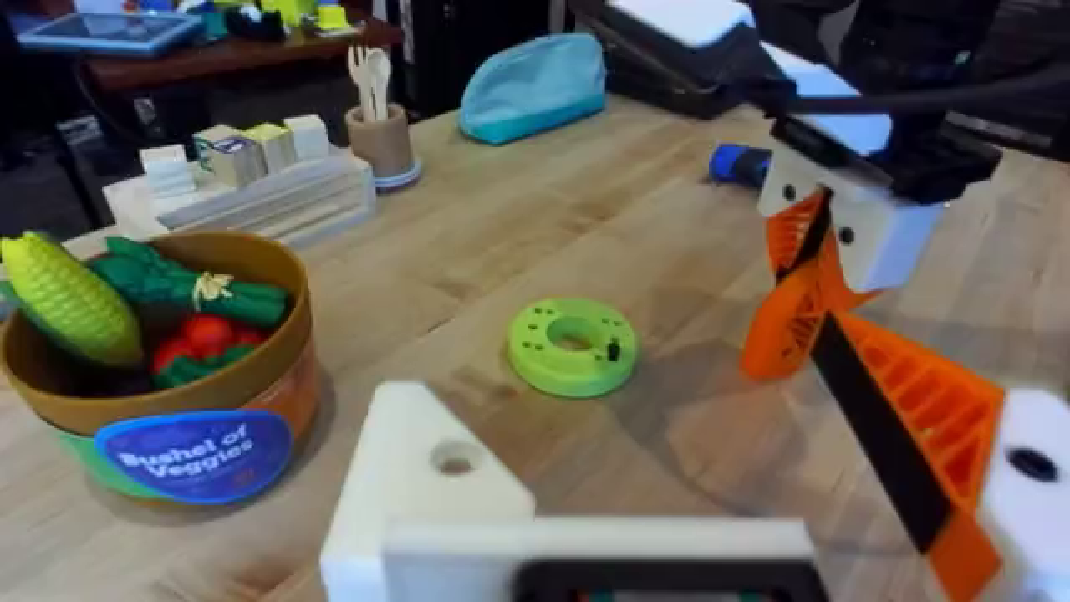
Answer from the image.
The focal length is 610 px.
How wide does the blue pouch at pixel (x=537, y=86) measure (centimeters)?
9.8
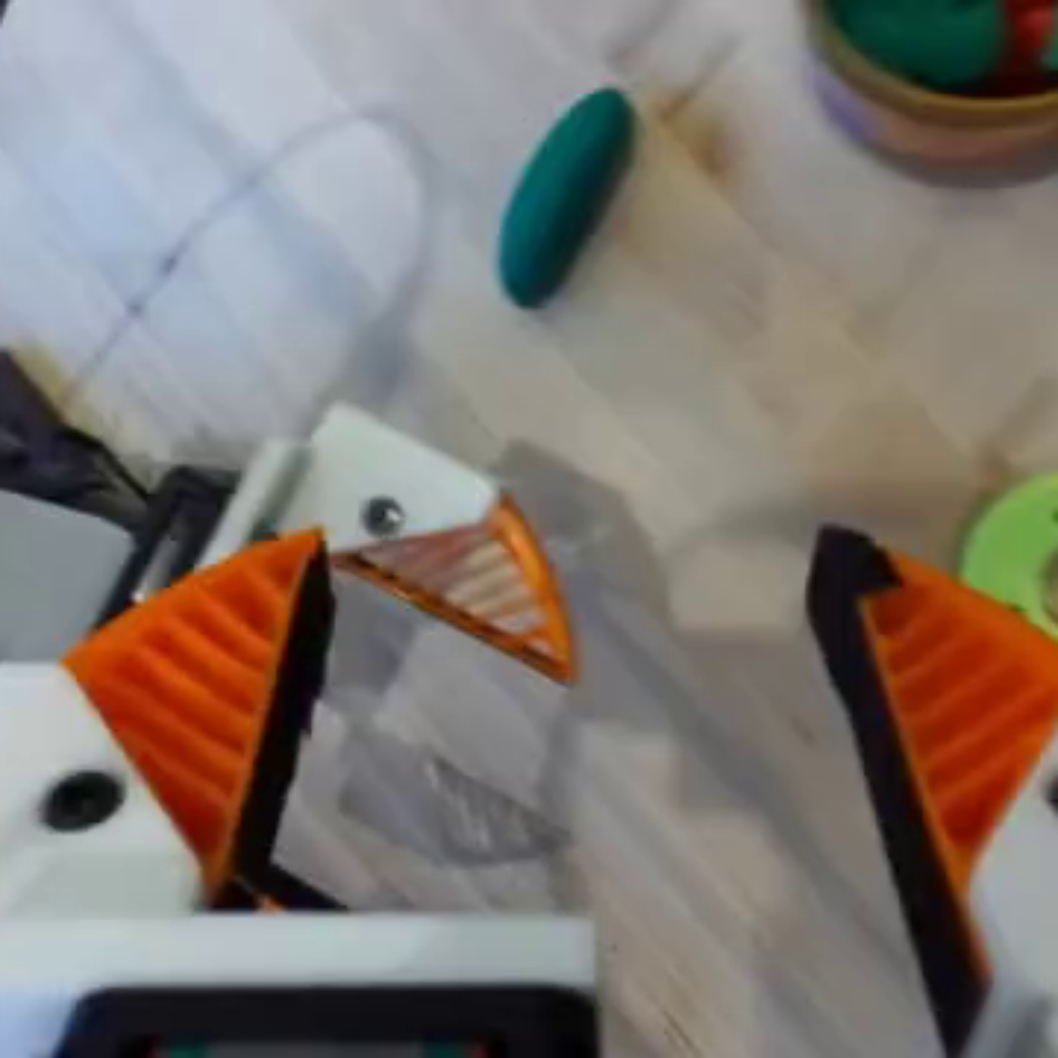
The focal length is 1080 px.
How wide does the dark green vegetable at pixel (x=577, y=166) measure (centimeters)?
3.5
